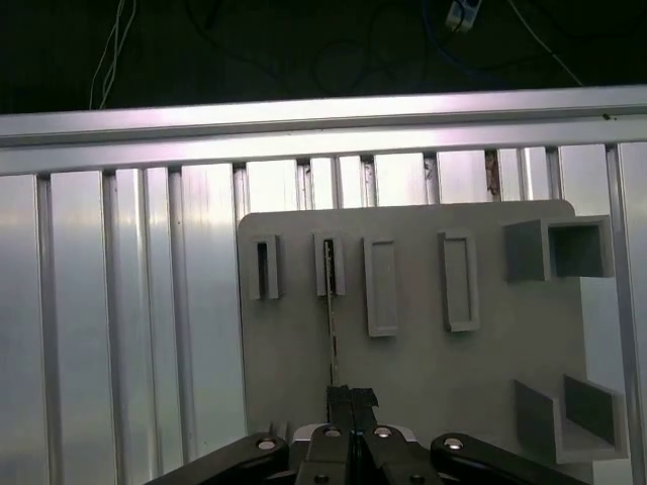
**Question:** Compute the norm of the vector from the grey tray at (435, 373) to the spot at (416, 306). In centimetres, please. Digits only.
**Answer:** 4.2

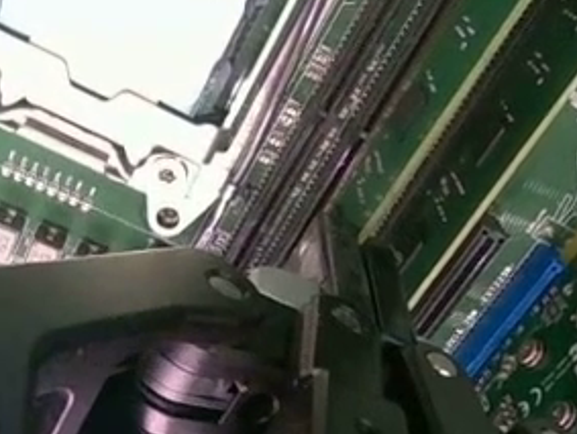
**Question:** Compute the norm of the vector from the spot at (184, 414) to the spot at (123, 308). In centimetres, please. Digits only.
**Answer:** 2.2

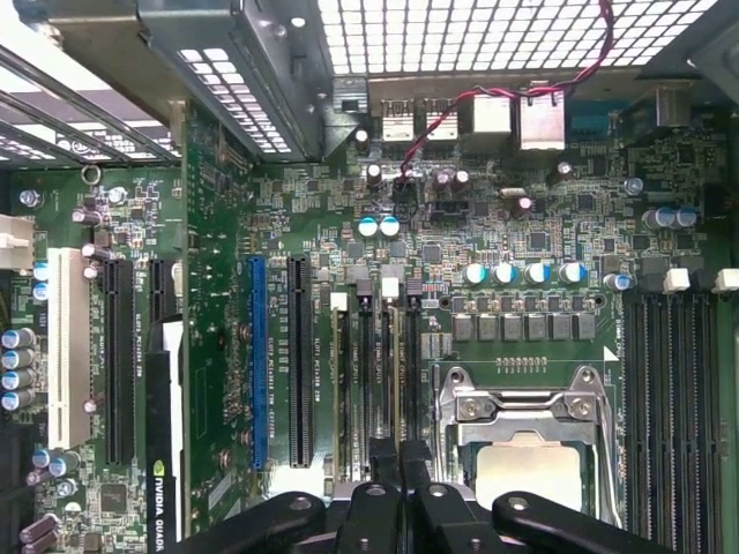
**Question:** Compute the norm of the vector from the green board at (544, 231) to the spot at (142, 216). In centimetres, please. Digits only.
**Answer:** 18.0

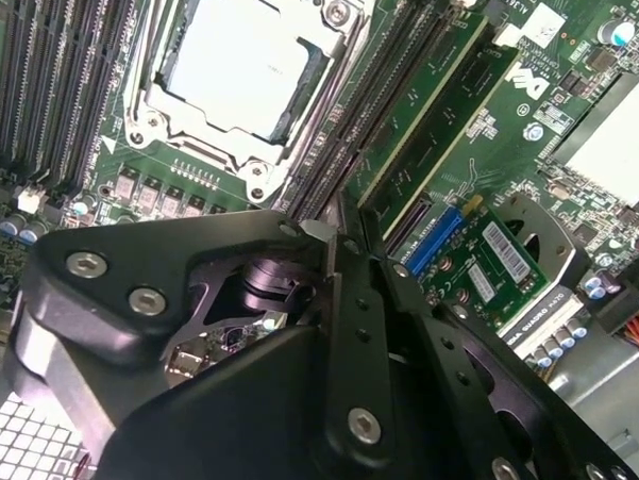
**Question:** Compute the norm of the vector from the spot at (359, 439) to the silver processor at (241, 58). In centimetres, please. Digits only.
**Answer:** 14.0

